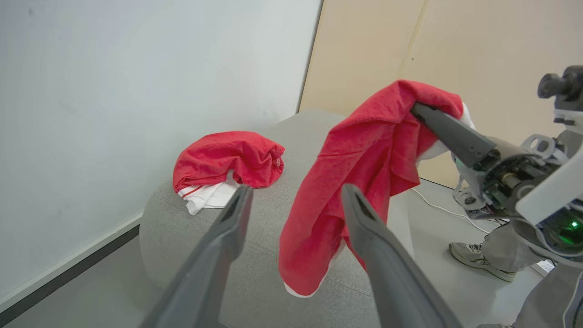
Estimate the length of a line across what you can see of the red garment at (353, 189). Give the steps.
Physical span ≈ 23.6 cm
Endpoints: (292, 288), (421, 83)
Apparent span = sqrt((421 - 292)^2 + (288 - 83)^2) = 242 px
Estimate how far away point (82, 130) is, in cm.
46.0
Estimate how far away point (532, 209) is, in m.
0.14
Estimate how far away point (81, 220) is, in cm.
52.2
